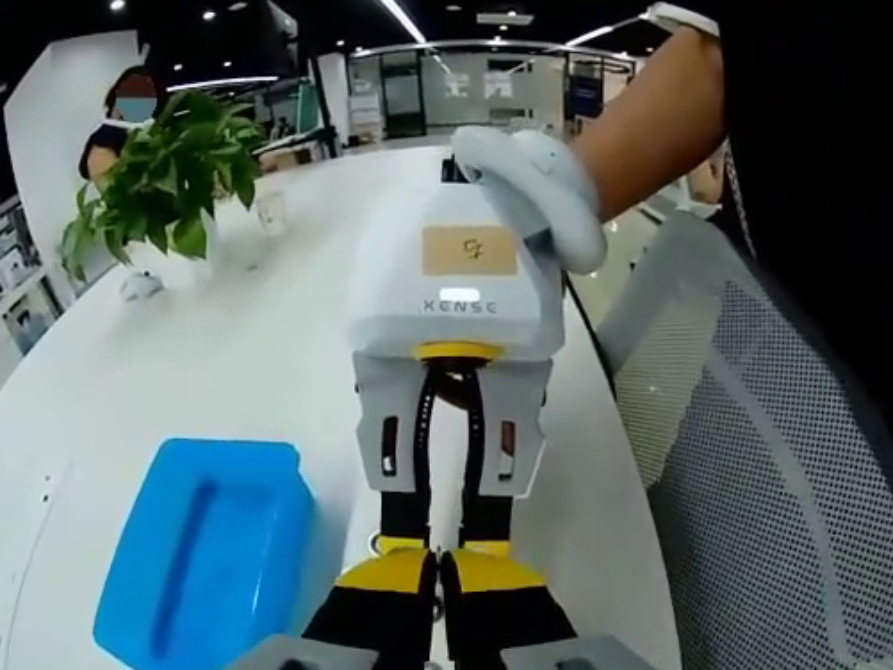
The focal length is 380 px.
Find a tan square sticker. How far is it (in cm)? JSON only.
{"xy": [475, 252], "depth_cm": 9.8}
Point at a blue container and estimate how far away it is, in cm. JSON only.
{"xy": [202, 583], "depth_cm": 19.3}
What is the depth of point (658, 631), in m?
0.156
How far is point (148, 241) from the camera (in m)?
0.400
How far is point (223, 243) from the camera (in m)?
0.702
